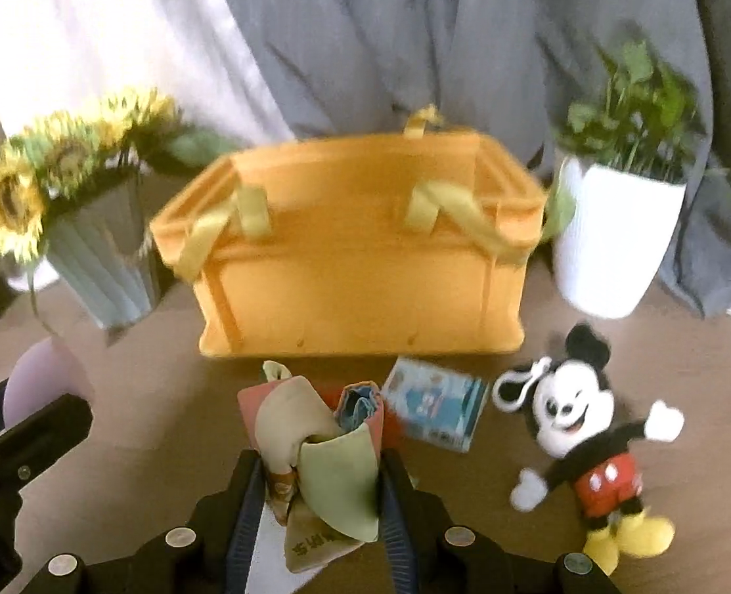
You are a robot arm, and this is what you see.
<question>What's the spatial distance between pixel 591,554 and the white pot at 614,230? Tell me briefly.</question>
<answer>Straight-line distance, pixel 591,554 to the white pot at 614,230: 10.1 inches.</answer>
<question>Guess how far pixel 370,162 is from the lens. Use a full sentence.</question>
<answer>In camera coordinates, pixel 370,162 has a depth of 16.1 inches.</answer>
<question>distance between pixel 660,284 and pixel 370,162? Use a full sentence.</question>
<answer>Going straight from pixel 660,284 to pixel 370,162 covers 14.8 inches.</answer>
<question>Pixel 503,80 or the white pot at 614,230: which one is farther away from the camera? Use a full sentence.</question>
<answer>Between pixel 503,80 and the white pot at 614,230, the object deeper in the scene is pixel 503,80.</answer>
<question>Say the depth of pixel 660,284. Use a full sentence.</question>
<answer>The distance from the camera to pixel 660,284 comes out to 15.9 inches.</answer>
<question>Tell me: pixel 209,17 or pixel 591,554, which is nearer the camera? Use a full sentence.</question>
<answer>Of pixel 209,17 and pixel 591,554, the shallower in depth is pixel 591,554.</answer>
<question>farther from camera: pixel 165,44 or pixel 294,465? Use a full sentence.</question>
<answer>When pixel 165,44 and pixel 294,465 are compared by camera distance, the farther is pixel 165,44.</answer>
